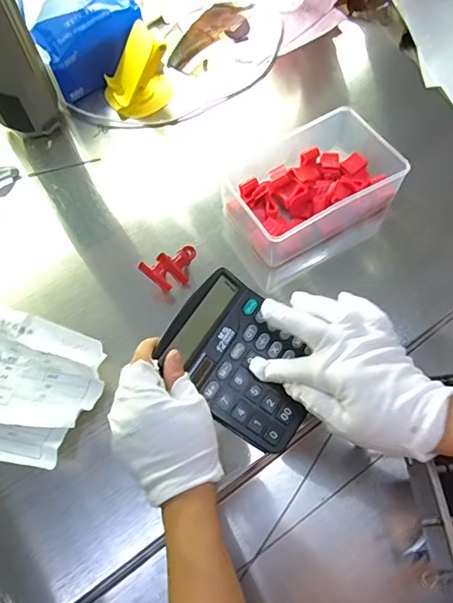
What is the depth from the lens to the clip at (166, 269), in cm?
45.9
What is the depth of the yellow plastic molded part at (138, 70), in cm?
57.7
